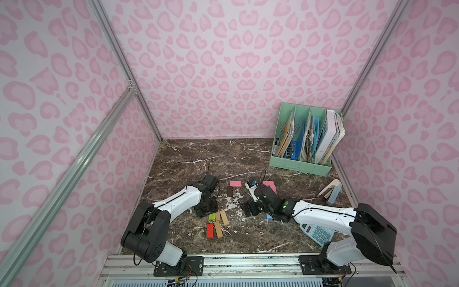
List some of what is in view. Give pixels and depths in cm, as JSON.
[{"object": "dark brown block", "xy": [230, 188], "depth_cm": 97.4}, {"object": "red block", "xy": [210, 227], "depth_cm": 85.7}, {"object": "green desktop file organizer", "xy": [304, 138], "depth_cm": 93.3}, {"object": "wooden block tilted", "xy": [225, 219], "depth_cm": 87.2}, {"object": "wooden block", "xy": [218, 230], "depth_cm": 84.0}, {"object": "blue mesh folder", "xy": [295, 145], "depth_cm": 117.5}]
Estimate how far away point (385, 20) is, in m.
0.760
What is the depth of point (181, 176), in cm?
104.5
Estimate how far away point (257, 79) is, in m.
0.969
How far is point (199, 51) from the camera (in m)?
0.863
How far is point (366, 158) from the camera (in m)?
0.954
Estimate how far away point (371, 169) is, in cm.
91.8
